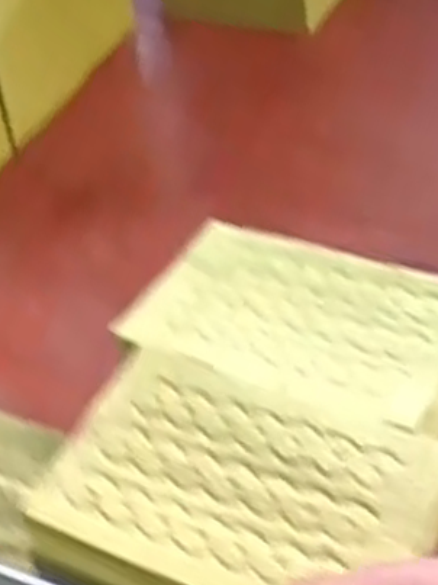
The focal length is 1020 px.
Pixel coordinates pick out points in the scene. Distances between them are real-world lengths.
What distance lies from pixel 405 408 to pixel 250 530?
10.0cm

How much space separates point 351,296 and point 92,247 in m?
0.238

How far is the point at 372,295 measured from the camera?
55.0 centimetres

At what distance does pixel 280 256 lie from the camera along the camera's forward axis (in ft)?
1.880

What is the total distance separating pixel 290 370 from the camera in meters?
0.504

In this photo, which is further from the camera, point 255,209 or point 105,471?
point 255,209

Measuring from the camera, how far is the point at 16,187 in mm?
753

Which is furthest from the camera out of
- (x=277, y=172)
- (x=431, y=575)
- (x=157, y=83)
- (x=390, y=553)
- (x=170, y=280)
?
(x=157, y=83)

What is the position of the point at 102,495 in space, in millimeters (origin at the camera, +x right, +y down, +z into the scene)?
(-51, 89, 441)

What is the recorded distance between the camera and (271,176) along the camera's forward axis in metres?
0.798

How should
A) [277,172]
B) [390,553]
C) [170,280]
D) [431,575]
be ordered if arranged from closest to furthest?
1. [431,575]
2. [390,553]
3. [170,280]
4. [277,172]

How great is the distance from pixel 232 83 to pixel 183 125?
0.064 metres

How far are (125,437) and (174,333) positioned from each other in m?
0.075

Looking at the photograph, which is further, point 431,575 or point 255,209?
point 255,209

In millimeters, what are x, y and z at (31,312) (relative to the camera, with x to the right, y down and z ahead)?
(-126, 13, 679)

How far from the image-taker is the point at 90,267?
2.325 feet

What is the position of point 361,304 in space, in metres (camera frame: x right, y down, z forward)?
(0.074, 0.006, 0.544)

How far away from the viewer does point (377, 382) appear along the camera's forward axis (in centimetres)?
49.6

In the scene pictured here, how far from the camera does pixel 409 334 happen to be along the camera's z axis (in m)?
0.526

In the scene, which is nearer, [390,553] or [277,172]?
[390,553]

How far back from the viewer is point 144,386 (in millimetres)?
489

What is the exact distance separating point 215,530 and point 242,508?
0.65 inches

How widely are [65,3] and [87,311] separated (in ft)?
1.027
